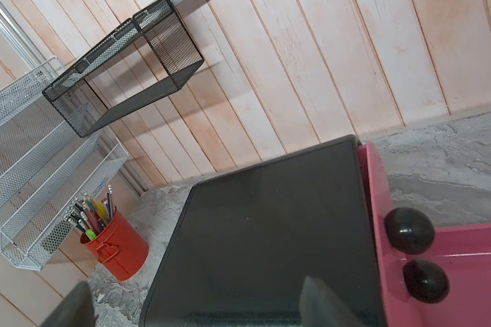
In this wrist-cam shot, is the smaller knob seen at (410, 231) right of the fingers?
A. No B. Yes
Answer:
B
If we only count the gripper's forward direction, how far is the smaller knob seen at (410, 231) from the fingertips?
A. 99 millimetres B. 188 millimetres
Answer:
A
